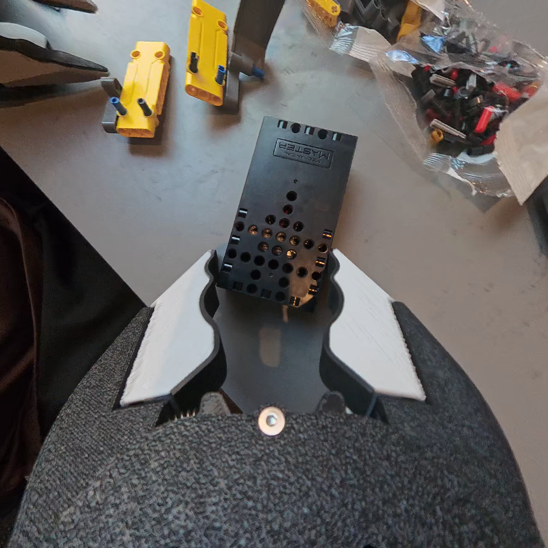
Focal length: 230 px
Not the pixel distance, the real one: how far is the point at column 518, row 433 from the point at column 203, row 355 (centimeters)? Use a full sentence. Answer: distance from the point at column 518, row 433 to the point at column 203, row 355 is roughly 19.5 centimeters
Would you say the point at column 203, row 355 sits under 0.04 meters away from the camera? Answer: No
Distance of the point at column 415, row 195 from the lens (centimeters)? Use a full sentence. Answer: The point at column 415, row 195 has a depth from the camera of 15.4 centimeters.
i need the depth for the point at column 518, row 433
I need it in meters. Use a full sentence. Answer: The point at column 518, row 433 lies at roughly 0.138 meters from the camera.
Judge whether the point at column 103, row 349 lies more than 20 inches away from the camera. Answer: No
